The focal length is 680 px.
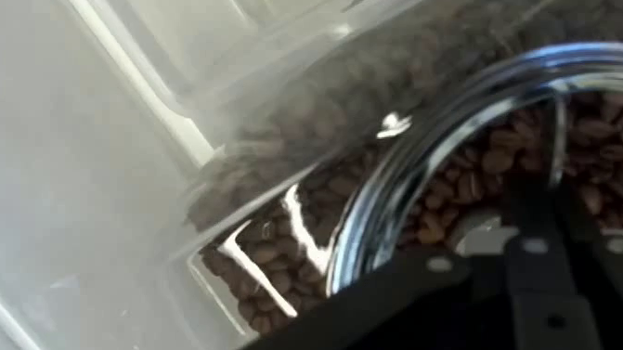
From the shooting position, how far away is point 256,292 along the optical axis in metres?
0.188

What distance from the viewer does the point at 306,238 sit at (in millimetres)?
177

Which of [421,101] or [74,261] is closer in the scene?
[421,101]

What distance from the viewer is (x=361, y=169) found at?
0.167 m

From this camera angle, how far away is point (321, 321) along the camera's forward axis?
0.348 ft

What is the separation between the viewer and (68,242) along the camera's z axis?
299 millimetres

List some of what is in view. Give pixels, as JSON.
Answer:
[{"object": "scooper", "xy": [558, 137]}]

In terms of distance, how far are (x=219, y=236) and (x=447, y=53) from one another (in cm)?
7.9

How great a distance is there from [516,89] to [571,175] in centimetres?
4.9

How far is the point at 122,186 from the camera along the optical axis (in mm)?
316

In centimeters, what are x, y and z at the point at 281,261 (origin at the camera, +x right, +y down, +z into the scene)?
(-0.7, 2.2, 18.1)

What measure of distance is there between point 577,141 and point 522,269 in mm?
79

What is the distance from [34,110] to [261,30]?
0.333ft

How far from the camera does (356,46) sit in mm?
219

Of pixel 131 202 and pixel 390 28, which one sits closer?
pixel 390 28

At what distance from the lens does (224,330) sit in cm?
20.3

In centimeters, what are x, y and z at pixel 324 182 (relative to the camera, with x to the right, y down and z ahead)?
(0.4, 0.2, 17.4)

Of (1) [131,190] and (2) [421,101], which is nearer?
(2) [421,101]
